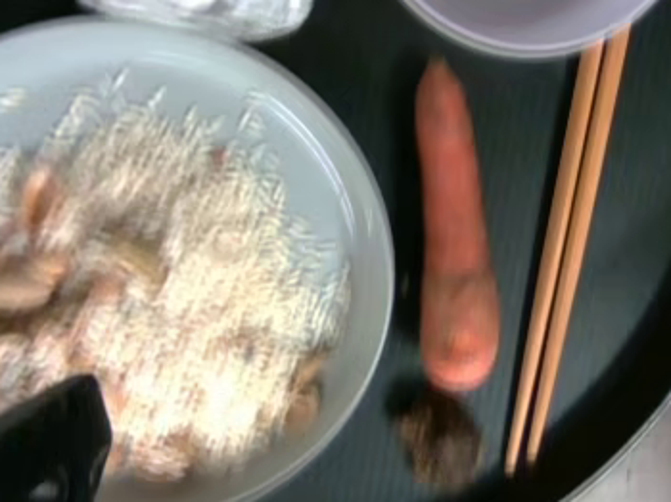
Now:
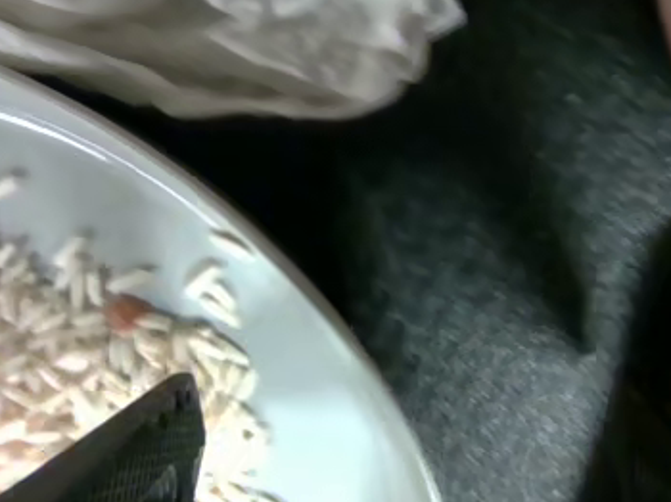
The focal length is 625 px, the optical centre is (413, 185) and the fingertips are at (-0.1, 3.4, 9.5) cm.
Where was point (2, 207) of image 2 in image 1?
[161, 100]
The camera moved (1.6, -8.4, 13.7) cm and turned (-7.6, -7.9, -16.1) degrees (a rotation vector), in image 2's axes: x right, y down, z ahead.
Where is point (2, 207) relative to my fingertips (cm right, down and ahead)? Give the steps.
Match in image 1: (161, 100)
Lens distortion: small
Without the rotation = (161, 100) rotated by (7.6, 7.9, 16.1) degrees = (293, -35)
Disparity in x = 293 - 2 = 291 px
Pixels from centre = 293 - 413 = -120 px
Depth = (focal length × move right - pixels from centre × move ahead) / disparity = (625 × 1.6 - (-120) × 13.7) / 291 = (1000 - (-1644)) / 291 = 2644 / 291 = 9.1 cm
Right of the camera = (x - centre x) × depth / focal length = (2 - 413) × 9.1 / 625 = -6.0 cm
Down from the camera = (y - centre y) × depth / focal length = (207 - 185) × 9.1 / 625 = 0.3 cm
From the fingertips = (right, down, depth) - fingertips = (-6.0, 0.3, 9.1) - (-0.1, 3.4, 9.5) = (-5.9, -3.1, -0.4) cm
Between the fingers? no
